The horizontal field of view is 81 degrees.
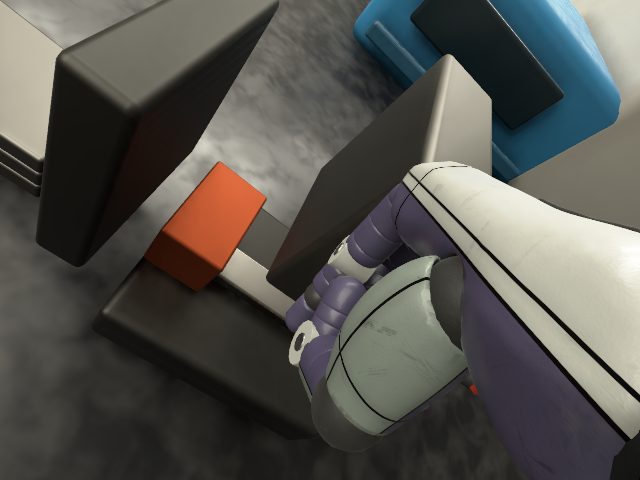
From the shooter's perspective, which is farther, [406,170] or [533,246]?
[406,170]

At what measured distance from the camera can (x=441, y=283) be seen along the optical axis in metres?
0.081

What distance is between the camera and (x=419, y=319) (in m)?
0.080

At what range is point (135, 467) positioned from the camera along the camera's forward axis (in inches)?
12.76

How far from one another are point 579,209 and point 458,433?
2.632 feet

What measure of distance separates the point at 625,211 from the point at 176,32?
121.9 cm

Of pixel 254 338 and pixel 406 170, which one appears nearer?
pixel 406 170

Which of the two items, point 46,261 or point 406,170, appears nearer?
point 406,170

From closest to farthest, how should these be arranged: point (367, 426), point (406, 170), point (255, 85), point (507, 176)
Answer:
point (367, 426), point (406, 170), point (255, 85), point (507, 176)

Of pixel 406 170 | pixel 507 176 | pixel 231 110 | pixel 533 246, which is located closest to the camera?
pixel 533 246

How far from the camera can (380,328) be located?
0.084 meters

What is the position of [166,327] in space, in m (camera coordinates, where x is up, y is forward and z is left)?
(-0.077, 0.328, 0.134)

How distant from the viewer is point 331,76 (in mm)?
783

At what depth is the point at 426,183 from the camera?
0.362ft

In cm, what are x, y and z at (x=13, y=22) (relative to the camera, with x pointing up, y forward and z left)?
(20.5, 35.3, 28.9)

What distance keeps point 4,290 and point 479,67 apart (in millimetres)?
918

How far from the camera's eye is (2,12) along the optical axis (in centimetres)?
35.1

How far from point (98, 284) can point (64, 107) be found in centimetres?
23.8

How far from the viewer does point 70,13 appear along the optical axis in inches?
18.58

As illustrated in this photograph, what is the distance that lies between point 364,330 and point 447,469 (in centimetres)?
56.4

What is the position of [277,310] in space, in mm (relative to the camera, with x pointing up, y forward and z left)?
(-72, 384, 44)

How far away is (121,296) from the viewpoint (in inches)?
12.49

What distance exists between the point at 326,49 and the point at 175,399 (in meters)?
0.743
